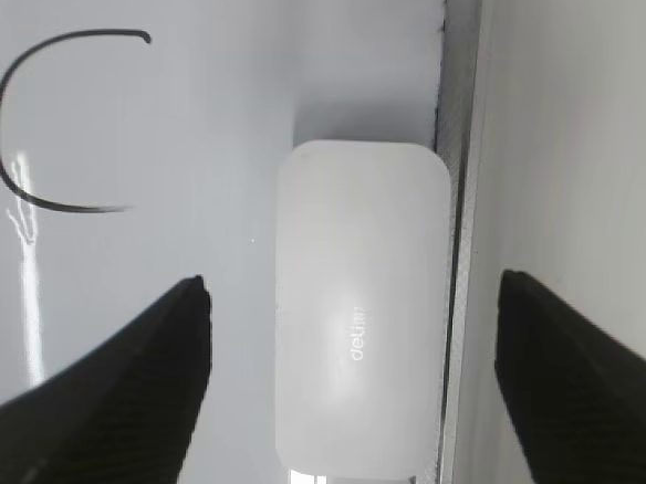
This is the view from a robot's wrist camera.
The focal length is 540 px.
Do you know how far the fingertips are from the frame rail at (x=459, y=175), in mm? 119
